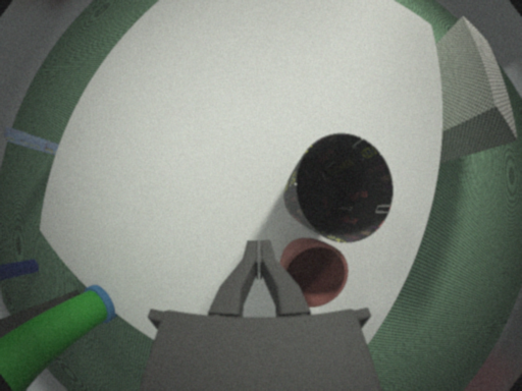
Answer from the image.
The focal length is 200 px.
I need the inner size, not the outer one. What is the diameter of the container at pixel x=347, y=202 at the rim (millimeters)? 91
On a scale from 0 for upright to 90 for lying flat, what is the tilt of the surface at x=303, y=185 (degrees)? 90
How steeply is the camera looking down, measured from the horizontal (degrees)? 86
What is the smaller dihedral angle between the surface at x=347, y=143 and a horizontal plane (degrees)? 90
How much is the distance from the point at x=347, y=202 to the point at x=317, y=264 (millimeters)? 106
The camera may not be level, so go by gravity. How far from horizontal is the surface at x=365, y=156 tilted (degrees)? 89
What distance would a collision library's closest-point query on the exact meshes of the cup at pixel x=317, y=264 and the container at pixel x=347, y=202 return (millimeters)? 10
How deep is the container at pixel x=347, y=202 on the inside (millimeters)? 140
